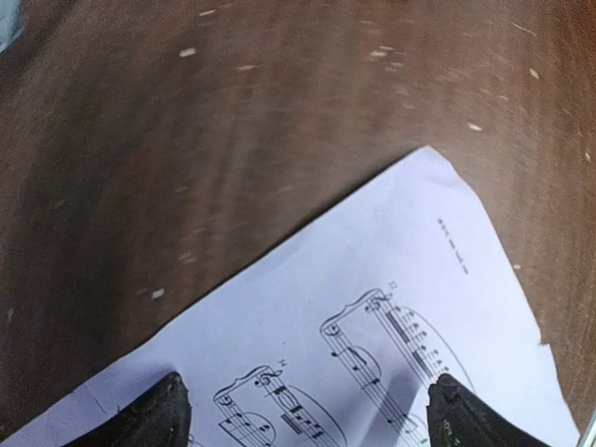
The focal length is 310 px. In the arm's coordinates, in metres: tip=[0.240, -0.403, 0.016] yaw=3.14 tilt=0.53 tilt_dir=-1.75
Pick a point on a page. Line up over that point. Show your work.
Page: at (319, 348)
Where the gripper would land: (307, 388)
Error right in the picture ≈ 0.004 m
Error up in the picture ≈ 0.015 m
Picture right, in the arm's axes = (cos(yaw), sin(yaw)) = (cos(3.14), sin(3.14)) = (-1.000, 0.002)
Picture up, in the arm's axes = (-sin(yaw), cos(yaw)) = (-0.002, -1.000)
Move = error right × picture right + error up × picture up = 0.004 × (-1.000, 0.002) + 0.015 × (-0.002, -1.000) = (-0.004, -0.015) m
New position = tip + move = (0.240, -0.403) + (-0.004, -0.015) = (0.236, -0.418) m
Length of the move = √((-0.004)² + (-0.015)²) = 0.016 m
Lined up already (within 0.02 m)? 0.016 < 0.02, so yes
